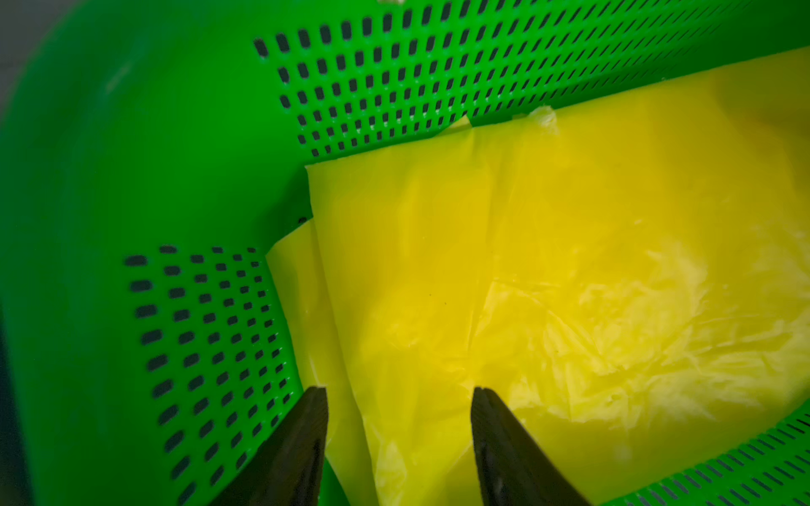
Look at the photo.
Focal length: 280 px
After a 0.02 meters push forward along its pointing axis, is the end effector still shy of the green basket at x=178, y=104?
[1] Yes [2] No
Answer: 1
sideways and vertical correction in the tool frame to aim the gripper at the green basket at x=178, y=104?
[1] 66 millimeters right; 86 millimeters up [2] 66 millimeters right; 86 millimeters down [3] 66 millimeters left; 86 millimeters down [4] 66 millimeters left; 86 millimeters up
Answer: 4
